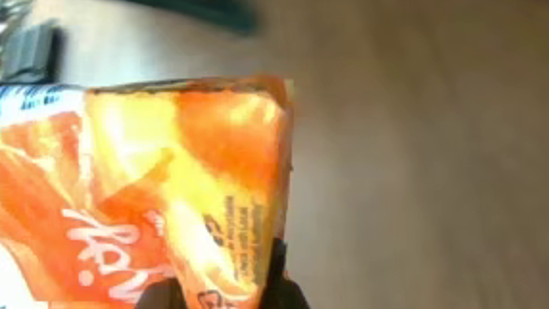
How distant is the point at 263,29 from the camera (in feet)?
1.791

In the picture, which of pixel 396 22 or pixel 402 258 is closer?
pixel 402 258

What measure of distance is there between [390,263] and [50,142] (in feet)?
1.009

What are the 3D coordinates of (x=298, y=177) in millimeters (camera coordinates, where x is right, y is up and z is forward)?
(16, -15, 444)

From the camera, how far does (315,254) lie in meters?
0.407

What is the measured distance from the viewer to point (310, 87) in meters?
0.488

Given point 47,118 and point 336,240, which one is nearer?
point 47,118

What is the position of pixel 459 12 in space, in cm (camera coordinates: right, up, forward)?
(14.0, 10.9, 48.2)

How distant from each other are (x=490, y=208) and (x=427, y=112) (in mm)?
84

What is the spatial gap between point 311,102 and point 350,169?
0.071 m

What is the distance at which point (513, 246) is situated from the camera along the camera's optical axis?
1.212 ft

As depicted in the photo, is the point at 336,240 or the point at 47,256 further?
the point at 336,240

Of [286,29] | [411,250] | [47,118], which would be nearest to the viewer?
[47,118]

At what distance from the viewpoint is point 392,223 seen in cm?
40.1

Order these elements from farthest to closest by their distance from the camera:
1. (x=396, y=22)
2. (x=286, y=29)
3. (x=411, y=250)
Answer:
(x=286, y=29) > (x=396, y=22) > (x=411, y=250)

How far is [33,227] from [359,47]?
16.22 inches

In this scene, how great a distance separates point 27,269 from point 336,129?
1.171 feet

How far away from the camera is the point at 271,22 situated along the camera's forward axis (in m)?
0.548

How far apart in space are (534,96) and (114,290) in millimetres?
370

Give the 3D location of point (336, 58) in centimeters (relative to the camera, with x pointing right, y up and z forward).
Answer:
(4.8, 7.7, 49.6)

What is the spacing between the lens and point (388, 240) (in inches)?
15.58

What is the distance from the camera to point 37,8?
70.6 centimetres

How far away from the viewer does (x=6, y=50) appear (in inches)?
24.95
